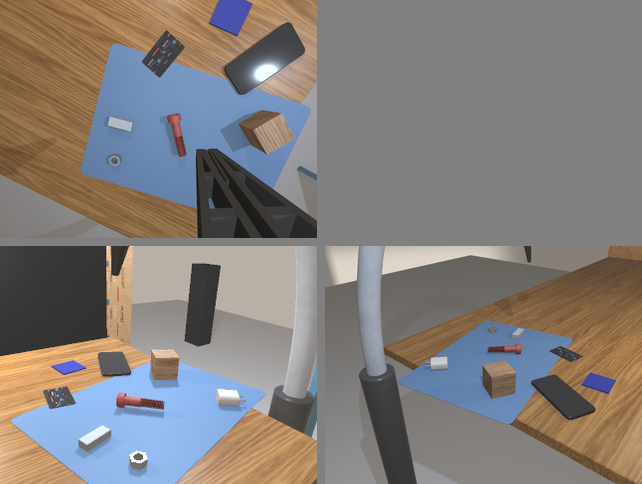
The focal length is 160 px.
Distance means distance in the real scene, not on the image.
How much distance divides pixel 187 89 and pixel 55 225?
1.87 m

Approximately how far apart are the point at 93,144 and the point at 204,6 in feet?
1.31

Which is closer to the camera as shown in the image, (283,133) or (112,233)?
(283,133)

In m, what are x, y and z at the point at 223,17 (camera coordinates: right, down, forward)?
(0.138, -0.213, 0.327)

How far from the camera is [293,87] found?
0.35 meters

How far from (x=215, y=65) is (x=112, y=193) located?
405 millimetres

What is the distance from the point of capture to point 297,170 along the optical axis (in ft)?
4.28

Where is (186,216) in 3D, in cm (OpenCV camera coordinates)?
(7.3, 25.8, 41.0)

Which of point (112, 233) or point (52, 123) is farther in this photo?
point (112, 233)

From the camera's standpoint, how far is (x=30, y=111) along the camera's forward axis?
37.7 cm

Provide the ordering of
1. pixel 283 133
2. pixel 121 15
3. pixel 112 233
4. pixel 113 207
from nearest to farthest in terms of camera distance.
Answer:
pixel 283 133 < pixel 121 15 < pixel 113 207 < pixel 112 233

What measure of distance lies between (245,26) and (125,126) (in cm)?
34.0

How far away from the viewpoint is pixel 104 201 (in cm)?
41.1

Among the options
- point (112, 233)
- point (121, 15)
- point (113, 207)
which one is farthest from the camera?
point (112, 233)

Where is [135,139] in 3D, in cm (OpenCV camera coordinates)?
(-5.5, 4.9, 37.9)

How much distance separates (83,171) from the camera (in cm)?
39.8

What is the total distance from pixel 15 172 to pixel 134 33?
18.14 inches

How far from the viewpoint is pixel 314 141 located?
1.26 meters

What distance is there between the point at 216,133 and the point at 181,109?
10.3 centimetres

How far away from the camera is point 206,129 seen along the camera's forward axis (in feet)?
1.21

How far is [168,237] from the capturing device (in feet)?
1.39

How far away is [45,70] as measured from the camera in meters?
0.36

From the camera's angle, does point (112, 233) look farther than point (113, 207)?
Yes
